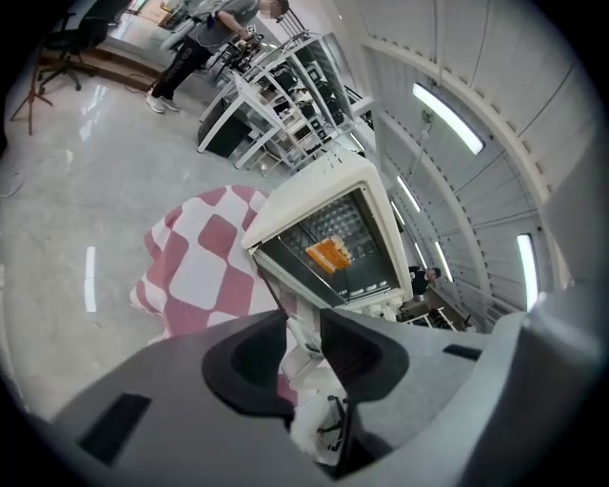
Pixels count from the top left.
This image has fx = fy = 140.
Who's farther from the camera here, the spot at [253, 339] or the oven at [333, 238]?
the oven at [333, 238]
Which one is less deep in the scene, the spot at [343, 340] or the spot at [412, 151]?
the spot at [343, 340]
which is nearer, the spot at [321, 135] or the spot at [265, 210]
the spot at [265, 210]
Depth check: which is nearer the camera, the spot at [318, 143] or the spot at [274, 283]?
the spot at [274, 283]
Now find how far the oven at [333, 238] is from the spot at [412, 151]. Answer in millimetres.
3759 millimetres
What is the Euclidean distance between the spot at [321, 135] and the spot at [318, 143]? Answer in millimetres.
249 millimetres
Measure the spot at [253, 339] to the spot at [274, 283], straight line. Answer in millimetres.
260 millimetres
